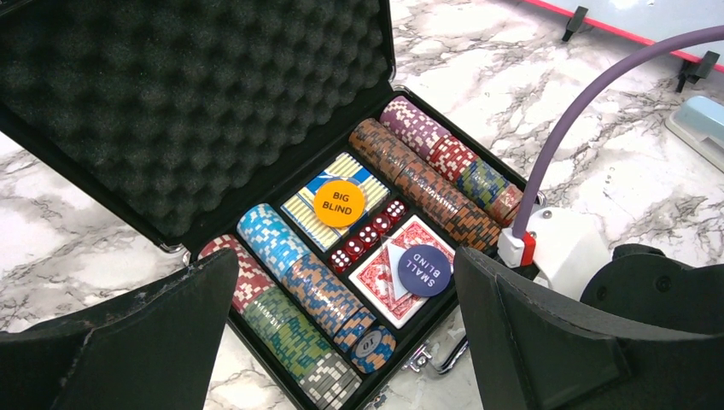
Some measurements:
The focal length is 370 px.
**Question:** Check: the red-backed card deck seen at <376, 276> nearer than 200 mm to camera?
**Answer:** no

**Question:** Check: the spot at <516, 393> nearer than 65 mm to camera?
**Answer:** no

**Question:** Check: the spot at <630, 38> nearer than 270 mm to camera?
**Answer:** no

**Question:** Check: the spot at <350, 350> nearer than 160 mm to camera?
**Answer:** no

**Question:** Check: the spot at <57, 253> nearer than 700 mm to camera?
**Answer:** yes

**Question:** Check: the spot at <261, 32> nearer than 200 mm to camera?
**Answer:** no

